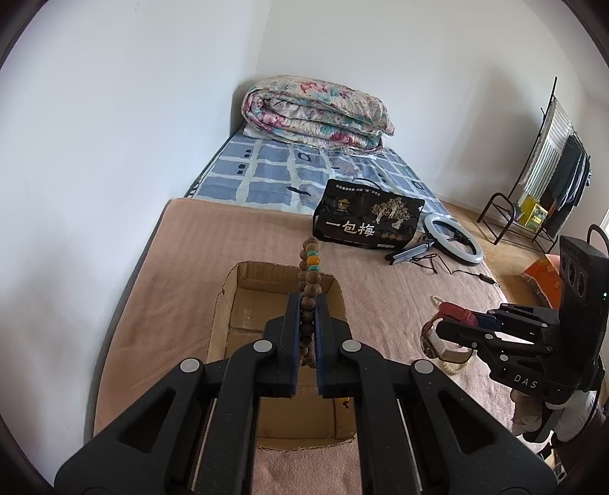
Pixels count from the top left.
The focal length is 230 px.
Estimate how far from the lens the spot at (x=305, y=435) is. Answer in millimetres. Approx. 223 millimetres
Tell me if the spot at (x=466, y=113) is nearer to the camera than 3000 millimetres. Yep
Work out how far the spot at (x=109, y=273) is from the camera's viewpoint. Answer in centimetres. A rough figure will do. Approx. 27 centimetres
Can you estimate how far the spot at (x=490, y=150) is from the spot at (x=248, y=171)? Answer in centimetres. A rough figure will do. Approx. 208 centimetres
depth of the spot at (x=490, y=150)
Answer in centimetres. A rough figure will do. Approx. 151 centimetres
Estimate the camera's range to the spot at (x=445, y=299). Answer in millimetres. Approx. 471 millimetres
